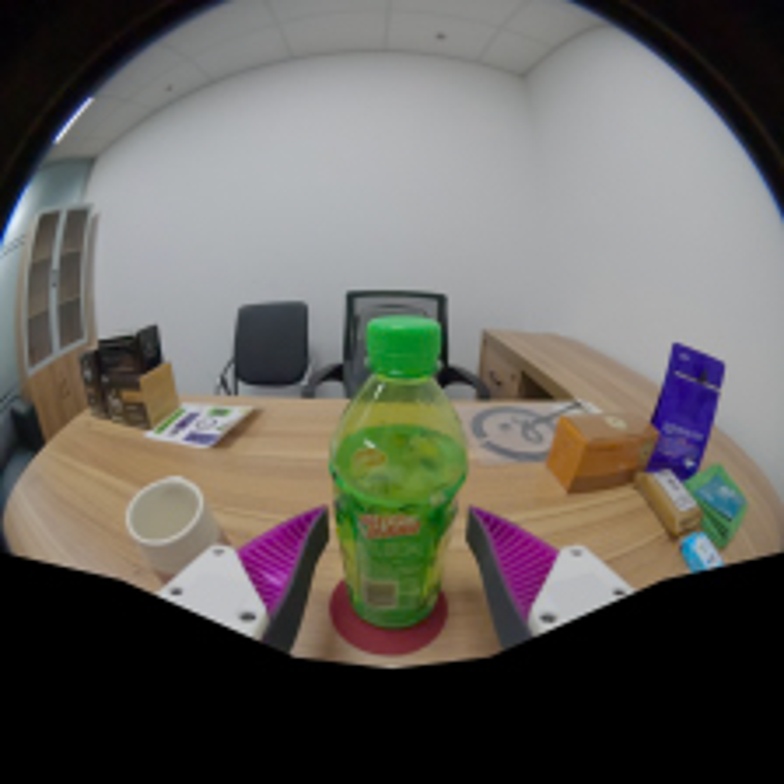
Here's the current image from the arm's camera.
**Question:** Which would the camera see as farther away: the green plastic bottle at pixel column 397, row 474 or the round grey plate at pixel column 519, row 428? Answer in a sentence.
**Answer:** Depth comparison of the green plastic bottle at pixel column 397, row 474 and the round grey plate at pixel column 519, row 428: the farther is the round grey plate.

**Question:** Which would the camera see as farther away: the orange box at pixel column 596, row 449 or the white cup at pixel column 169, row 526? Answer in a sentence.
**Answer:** Depth comparison of the orange box at pixel column 596, row 449 and the white cup at pixel column 169, row 526: the farther is the orange box.

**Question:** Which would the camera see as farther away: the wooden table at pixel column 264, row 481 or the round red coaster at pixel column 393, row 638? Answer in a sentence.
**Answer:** Depth comparison of the wooden table at pixel column 264, row 481 and the round red coaster at pixel column 393, row 638: the farther is the wooden table.

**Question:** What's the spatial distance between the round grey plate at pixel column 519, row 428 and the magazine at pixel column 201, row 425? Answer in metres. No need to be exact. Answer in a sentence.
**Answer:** A straight line from the round grey plate at pixel column 519, row 428 to the magazine at pixel column 201, row 425 would be 0.52m long.

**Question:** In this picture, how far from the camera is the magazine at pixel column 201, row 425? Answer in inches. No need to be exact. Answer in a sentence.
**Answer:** The magazine at pixel column 201, row 425 appears at a camera distance of 17in.

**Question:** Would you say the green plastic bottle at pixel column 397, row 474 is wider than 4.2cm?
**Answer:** Yes

